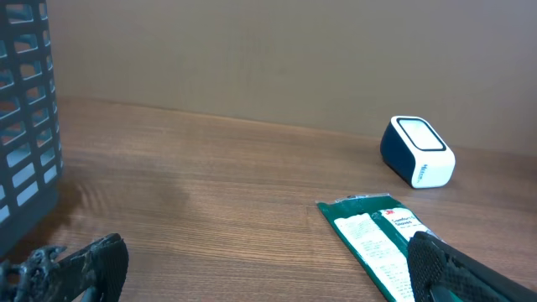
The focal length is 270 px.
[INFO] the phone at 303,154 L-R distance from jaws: no phone in this image
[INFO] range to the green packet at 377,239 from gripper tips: 0.283 metres
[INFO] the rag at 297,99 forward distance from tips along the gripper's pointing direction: not in view
